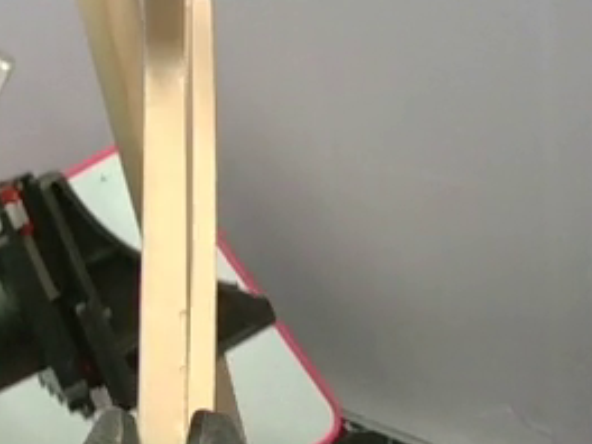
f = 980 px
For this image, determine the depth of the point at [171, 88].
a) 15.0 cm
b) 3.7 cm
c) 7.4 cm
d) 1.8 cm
a

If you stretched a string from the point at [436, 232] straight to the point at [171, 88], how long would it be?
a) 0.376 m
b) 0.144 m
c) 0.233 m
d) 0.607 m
d

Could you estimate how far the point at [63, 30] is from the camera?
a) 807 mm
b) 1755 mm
a

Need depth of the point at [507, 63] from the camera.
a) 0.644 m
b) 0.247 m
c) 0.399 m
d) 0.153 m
a

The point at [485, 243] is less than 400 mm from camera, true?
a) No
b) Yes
a

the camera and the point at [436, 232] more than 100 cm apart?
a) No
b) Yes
a

